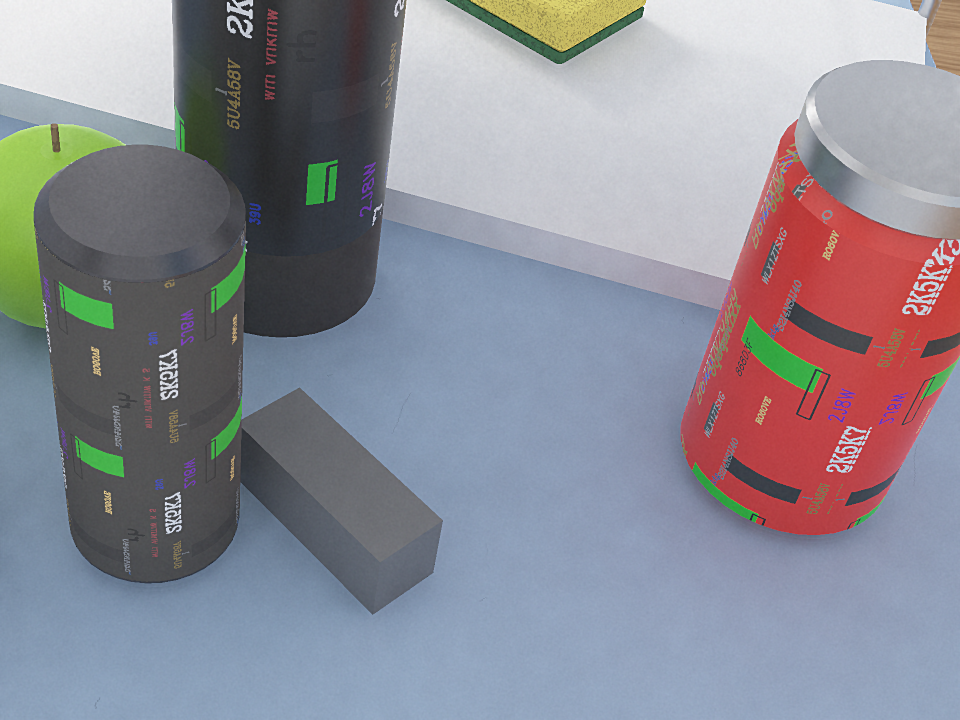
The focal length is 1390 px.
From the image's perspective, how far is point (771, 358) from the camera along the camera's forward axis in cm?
43.3

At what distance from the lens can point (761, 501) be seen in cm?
46.8

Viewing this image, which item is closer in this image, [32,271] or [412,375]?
[32,271]

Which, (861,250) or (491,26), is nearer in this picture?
(861,250)

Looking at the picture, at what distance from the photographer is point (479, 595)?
1.464ft

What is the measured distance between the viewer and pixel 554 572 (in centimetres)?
45.7

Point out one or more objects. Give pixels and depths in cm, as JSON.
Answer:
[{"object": "can", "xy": [146, 355], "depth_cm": 35.8}, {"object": "jar", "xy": [837, 305], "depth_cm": 40.6}]

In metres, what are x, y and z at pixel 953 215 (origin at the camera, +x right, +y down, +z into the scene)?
(0.129, -0.039, 0.380)

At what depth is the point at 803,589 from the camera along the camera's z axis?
1.528ft

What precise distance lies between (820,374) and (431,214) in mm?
197

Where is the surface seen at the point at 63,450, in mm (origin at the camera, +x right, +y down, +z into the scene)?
(-121, 26, 403)

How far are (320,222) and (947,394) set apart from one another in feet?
0.83

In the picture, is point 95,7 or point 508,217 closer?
point 508,217

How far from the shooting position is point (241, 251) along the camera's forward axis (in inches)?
14.25

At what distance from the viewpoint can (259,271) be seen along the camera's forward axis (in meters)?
0.49

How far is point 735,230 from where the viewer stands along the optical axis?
1.875 ft

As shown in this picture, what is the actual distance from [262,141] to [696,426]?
0.18 m

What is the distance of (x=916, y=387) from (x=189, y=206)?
0.23m
